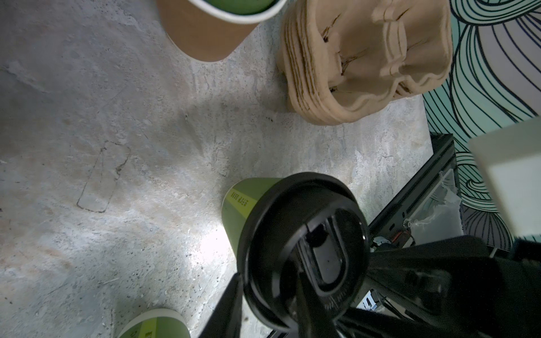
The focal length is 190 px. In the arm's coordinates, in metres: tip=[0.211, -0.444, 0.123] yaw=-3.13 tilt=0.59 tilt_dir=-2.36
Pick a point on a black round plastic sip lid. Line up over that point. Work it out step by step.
Black round plastic sip lid: at (305, 230)
Where the gripper would land: (264, 283)
Error right in the picture ~ 0.015 m
Error up in the picture ~ 0.026 m
Picture right, in the arm's axes = (cos(yaw), sin(yaw)) = (cos(-3.13), sin(-3.13)) = (-1.000, -0.012)
Picture up, in the arm's axes = (-sin(yaw), cos(yaw)) = (0.012, -1.000)
Move = error right * picture right + error up * picture up = 0.015 * (-1.000, -0.012) + 0.026 * (0.012, -1.000) = (-0.015, -0.026) m
Goal = tip + move = (0.211, -0.444) + (-0.015, -0.026) = (0.196, -0.470) m
Length of the move = sqrt((-0.015)**2 + (-0.026)**2) = 0.030 m
Lined up to begin with (within 0.02 m)? 0.030 >= 0.02, so no
